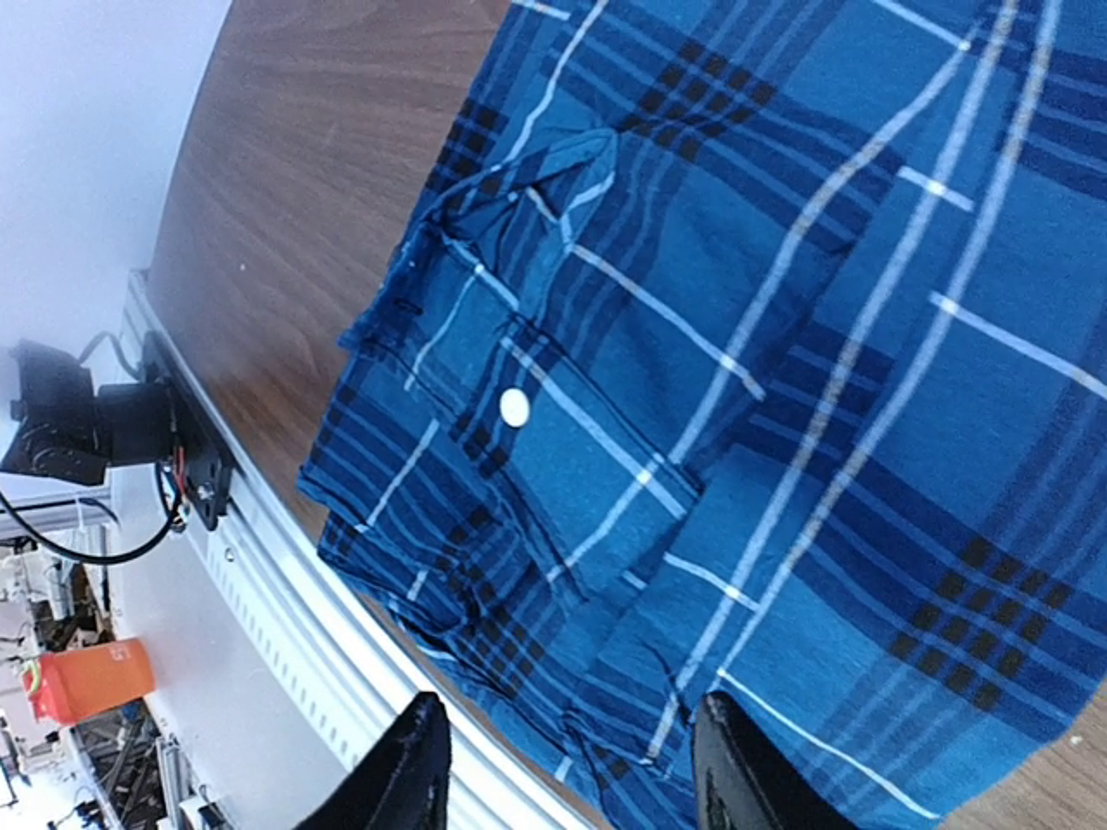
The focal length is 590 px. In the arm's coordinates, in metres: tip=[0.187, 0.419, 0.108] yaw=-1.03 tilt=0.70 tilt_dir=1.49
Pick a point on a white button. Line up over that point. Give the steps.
White button: pixel (512, 407)
Going straight down, the gripper lands at: (736, 588)
Error right in the image ≈ -0.073 m
Error up in the image ≈ 0.053 m
Image right, in the arm's axes = (cos(yaw), sin(yaw)) = (cos(-1.03), sin(-1.03)) = (0.515, -0.857)
Image up, in the arm's axes = (-sin(yaw), cos(yaw)) = (0.857, 0.515)
Move = error right × image right + error up × image up = -0.073 × (0.515, -0.857) + 0.053 × (0.857, 0.515) = (0.008, 0.090) m
Target = tip + move = (0.187, 0.419) + (0.008, 0.090) = (0.195, 0.509) m
Distance to move = √(0.008² + 0.090²) = 0.090 m
Lined up already (within 0.02 m)? 0.090 ≥ 0.02, so no
